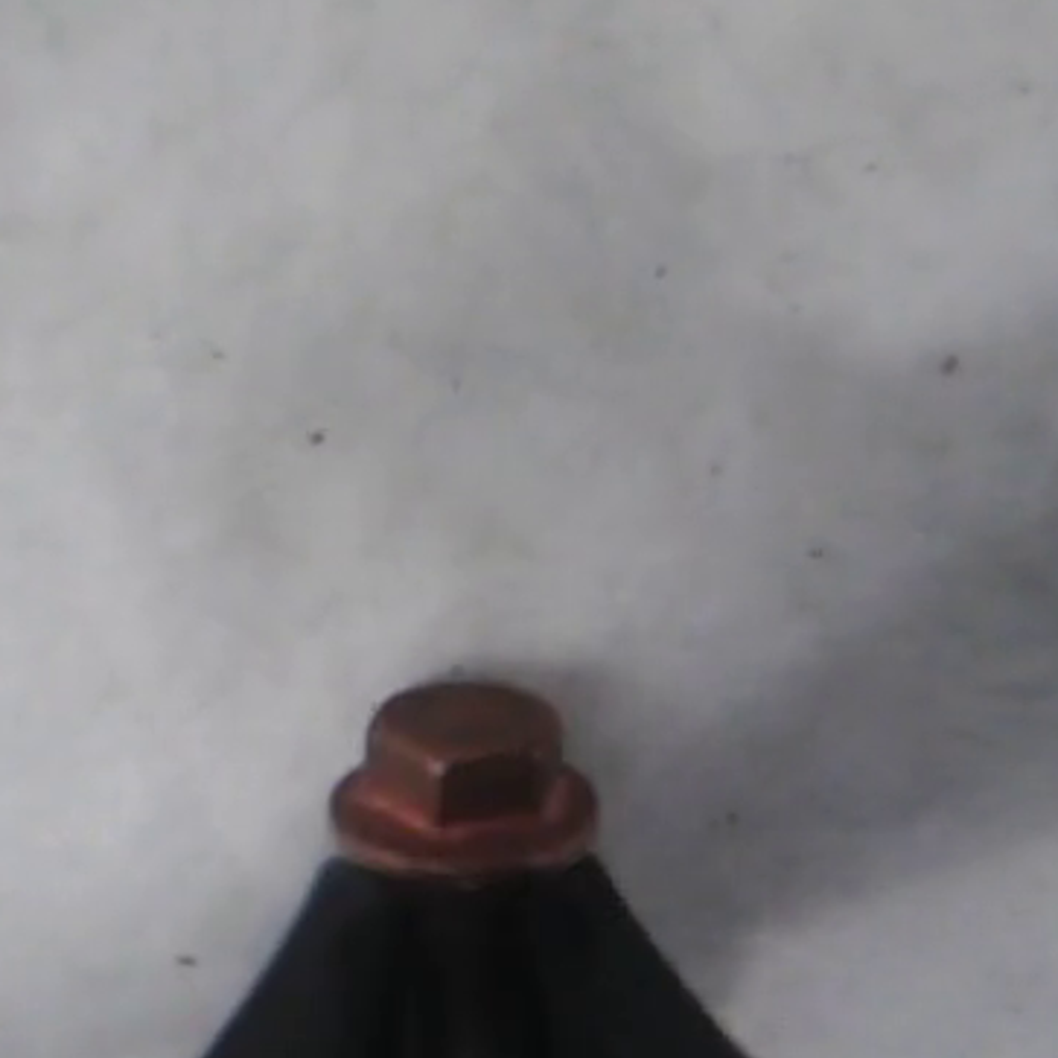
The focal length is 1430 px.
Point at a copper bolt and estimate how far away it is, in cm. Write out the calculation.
Pixel: (461, 791)
Opposite edges: (342, 781), (587, 781)
Size in pixels = 587 − 342 = 245 px
True size ≈ 2.0 cm
Distance from the camera = focal length × true size / size in pixels = 1430 × 2.0 / 245 = 11.7 cm
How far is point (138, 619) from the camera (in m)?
0.123
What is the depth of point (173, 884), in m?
0.127
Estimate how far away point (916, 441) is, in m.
0.122
